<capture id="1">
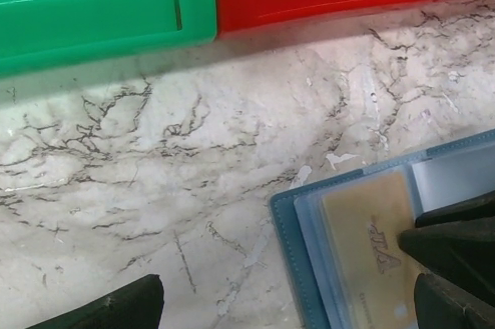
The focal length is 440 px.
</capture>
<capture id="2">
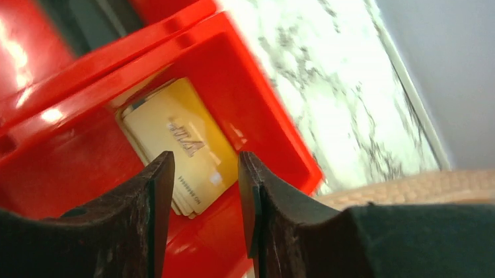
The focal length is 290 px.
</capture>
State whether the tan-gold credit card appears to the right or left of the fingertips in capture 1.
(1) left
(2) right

2

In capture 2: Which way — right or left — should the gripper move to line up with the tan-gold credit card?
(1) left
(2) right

1

